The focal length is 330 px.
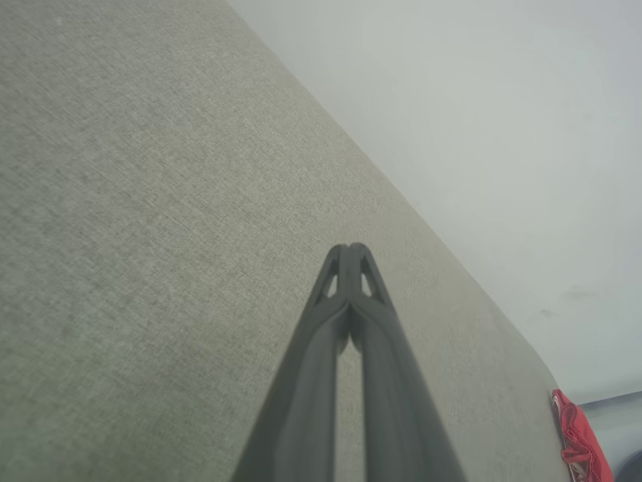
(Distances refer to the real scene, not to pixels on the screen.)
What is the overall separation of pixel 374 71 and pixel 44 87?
0.506 meters

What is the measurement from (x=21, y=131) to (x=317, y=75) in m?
0.520

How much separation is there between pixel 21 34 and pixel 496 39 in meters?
0.580

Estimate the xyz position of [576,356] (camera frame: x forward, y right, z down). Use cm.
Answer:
(86.9, 74.7, 34.3)

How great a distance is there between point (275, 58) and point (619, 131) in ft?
1.989

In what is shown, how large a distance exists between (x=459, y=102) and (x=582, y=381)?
0.976 m

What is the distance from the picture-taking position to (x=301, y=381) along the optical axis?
0.204 feet

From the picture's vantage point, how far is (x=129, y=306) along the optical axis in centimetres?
15.8

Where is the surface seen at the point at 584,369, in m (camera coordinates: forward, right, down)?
(0.893, 0.798, 0.393)

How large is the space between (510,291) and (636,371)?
52.9cm

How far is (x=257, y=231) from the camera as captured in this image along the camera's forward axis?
0.223m

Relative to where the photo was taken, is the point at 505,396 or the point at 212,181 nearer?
the point at 212,181

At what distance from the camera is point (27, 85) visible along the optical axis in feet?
0.553

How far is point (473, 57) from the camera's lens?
1.665 feet

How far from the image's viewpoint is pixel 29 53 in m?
0.177

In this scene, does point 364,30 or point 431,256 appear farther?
point 364,30

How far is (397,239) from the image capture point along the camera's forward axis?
35.0 cm

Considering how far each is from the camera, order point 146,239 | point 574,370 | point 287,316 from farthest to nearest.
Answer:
point 574,370 → point 287,316 → point 146,239

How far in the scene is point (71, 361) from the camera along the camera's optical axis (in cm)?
13.8

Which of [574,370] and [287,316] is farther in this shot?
[574,370]

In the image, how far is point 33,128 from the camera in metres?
0.162

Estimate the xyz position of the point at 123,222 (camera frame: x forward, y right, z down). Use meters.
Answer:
(0.171, -0.097, -0.009)

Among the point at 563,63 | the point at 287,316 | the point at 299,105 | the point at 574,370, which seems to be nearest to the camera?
the point at 287,316
